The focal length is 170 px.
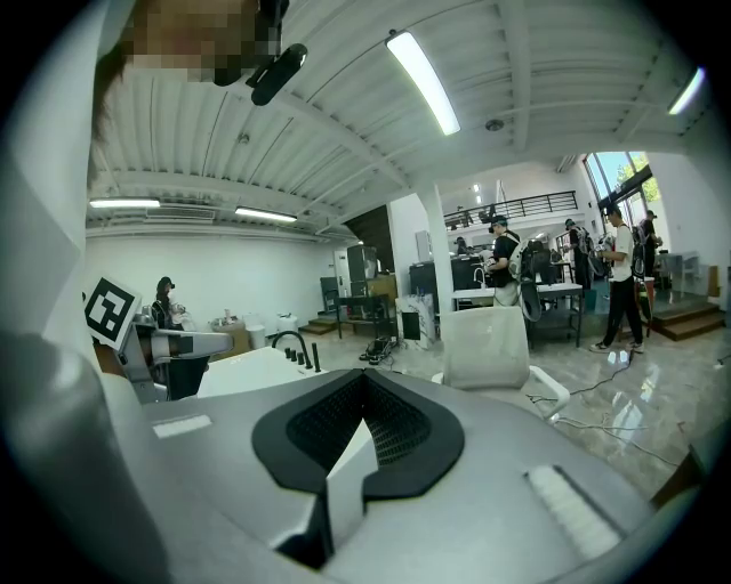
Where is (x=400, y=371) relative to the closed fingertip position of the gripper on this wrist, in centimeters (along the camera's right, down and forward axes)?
(39.8, 96.1, 177.6)

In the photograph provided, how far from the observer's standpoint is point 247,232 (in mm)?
3157

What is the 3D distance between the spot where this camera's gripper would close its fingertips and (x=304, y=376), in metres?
1.090

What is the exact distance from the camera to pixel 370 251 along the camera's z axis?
12.809 ft

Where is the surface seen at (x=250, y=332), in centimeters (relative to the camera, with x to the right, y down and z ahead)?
(-225.7, 92.4, 292.2)

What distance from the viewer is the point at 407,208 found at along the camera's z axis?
3709 millimetres

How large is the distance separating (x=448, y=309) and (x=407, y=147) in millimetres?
2277

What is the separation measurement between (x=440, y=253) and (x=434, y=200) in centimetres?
88.0

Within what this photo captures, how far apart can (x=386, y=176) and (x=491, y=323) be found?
279.0 cm

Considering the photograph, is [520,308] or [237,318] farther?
[237,318]

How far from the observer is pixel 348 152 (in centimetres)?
196.7

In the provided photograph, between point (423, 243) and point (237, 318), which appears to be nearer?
point (237, 318)

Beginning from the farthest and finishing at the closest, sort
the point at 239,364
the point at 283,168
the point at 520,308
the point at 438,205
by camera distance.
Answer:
the point at 438,205, the point at 283,168, the point at 239,364, the point at 520,308

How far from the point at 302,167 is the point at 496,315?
280.0cm

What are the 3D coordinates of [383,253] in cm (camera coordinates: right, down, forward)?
(42.3, -82.0, 445.4)

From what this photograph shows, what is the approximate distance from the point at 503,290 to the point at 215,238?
4.936m

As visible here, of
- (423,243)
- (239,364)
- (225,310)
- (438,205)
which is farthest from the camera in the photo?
(423,243)

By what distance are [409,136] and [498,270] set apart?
6.397ft

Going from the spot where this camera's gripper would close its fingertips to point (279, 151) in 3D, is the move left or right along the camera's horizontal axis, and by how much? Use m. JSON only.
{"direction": "left", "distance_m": 1.086}

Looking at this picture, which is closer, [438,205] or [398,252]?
[438,205]

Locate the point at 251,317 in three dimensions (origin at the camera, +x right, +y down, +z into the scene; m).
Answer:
(-2.456, 0.698, 3.255)

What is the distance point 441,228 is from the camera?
2493mm

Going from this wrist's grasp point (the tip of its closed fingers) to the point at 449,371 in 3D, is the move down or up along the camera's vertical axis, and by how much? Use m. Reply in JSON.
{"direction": "down", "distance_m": 0.400}

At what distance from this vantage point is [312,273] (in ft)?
15.591

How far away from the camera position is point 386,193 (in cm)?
289.2

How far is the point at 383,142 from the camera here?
1821 mm

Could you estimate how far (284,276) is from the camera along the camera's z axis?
13.495ft
